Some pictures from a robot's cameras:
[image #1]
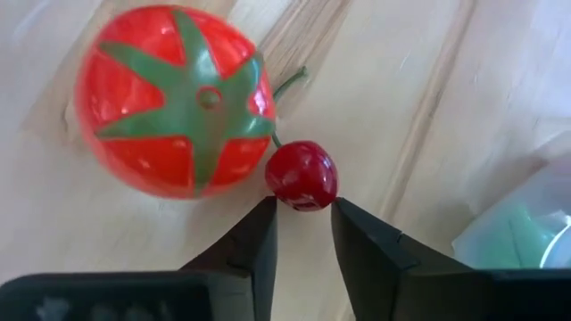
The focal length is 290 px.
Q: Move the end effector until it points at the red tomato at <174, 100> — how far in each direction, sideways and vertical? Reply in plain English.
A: 3.9cm left and 4.3cm up in the gripper's own frame.
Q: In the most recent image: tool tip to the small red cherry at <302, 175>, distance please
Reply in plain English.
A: The fingertips are 1.5cm from the small red cherry at <302, 175>.
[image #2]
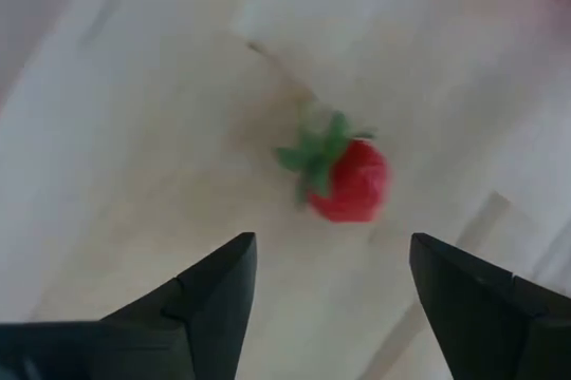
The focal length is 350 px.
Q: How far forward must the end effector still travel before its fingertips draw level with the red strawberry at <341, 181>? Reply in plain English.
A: Something like 2.4cm.
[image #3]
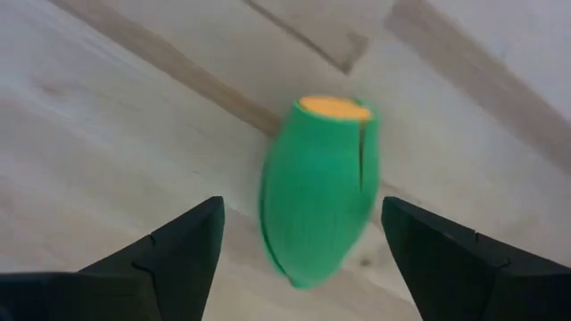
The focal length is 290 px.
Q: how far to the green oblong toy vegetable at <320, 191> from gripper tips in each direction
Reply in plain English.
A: That's 0.3cm right, 0.6cm up and 0.3cm forward.
